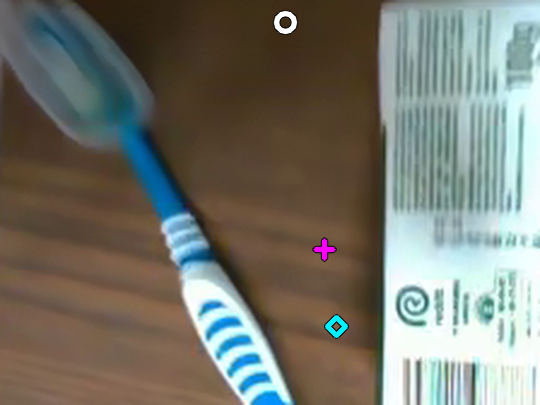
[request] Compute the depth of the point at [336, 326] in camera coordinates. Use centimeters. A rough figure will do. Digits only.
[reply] 18
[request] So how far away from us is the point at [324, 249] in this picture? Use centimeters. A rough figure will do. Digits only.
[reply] 18
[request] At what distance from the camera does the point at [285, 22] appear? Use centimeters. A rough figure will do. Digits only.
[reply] 19
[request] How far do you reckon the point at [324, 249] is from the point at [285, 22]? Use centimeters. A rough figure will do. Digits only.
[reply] 5
